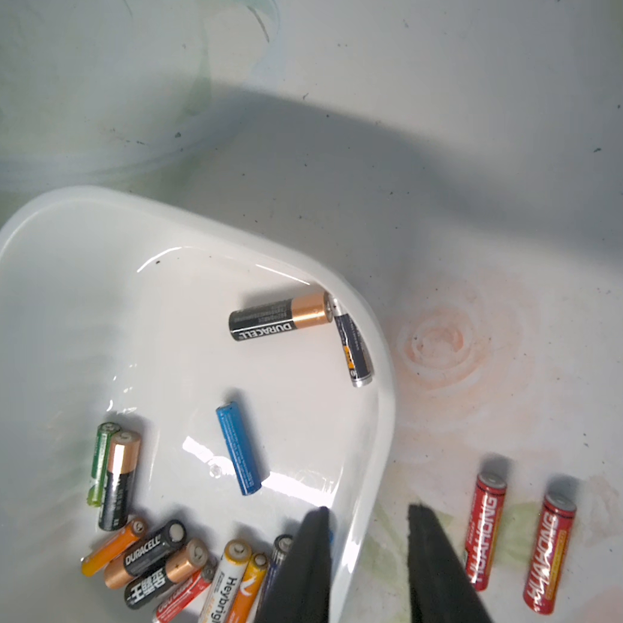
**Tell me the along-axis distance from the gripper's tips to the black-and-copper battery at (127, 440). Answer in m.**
0.097m

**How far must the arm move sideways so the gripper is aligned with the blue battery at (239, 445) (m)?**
left by 0.059m

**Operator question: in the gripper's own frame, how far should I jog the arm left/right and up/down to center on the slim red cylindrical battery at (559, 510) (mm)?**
right by 89mm and down by 72mm

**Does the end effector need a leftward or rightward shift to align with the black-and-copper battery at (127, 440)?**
left

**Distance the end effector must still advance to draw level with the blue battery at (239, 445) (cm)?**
8.7cm

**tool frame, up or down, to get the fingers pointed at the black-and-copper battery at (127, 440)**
down

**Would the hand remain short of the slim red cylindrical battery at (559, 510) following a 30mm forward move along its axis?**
yes

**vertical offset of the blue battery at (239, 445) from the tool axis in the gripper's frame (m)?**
down by 0.069m

